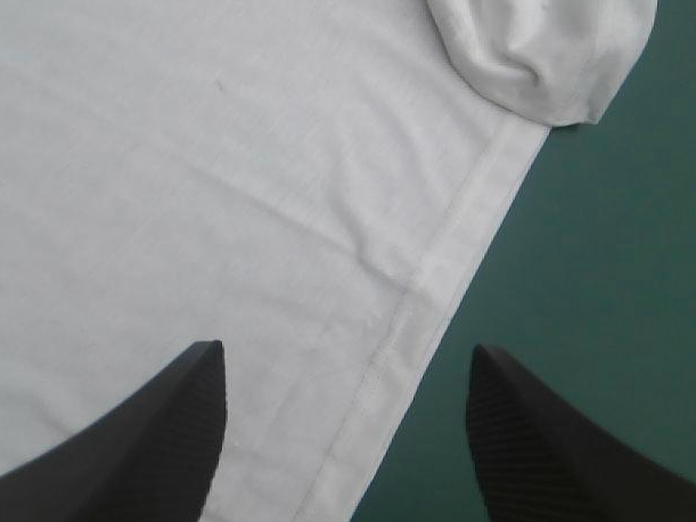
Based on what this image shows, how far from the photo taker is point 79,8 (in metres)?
0.252

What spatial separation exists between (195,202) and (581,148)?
18.9 cm

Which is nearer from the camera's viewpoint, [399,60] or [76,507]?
[76,507]

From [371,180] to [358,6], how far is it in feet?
0.277

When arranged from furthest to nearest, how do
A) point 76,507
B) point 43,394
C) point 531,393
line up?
point 43,394, point 531,393, point 76,507

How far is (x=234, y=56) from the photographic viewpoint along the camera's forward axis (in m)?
0.260

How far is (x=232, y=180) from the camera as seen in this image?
260 millimetres

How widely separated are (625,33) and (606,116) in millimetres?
46

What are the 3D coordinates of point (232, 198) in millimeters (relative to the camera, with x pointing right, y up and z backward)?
(-54, 29, -260)

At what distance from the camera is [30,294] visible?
0.822 ft

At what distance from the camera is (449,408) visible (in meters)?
0.272

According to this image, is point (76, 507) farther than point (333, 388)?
No

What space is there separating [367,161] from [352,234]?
1.41 inches

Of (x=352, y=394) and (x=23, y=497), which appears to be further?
(x=352, y=394)

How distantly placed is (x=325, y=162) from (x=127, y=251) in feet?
0.326

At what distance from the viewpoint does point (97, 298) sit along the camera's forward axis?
0.253 metres

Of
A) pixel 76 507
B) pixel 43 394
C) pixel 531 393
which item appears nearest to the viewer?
pixel 76 507

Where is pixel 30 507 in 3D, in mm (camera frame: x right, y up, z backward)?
(-35, -27, -63)

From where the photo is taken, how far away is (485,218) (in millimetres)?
274

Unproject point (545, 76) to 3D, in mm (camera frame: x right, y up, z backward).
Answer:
(91, 85, -258)

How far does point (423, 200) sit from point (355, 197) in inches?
1.29

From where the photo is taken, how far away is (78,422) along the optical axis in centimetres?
25.1

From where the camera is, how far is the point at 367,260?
26.7 centimetres
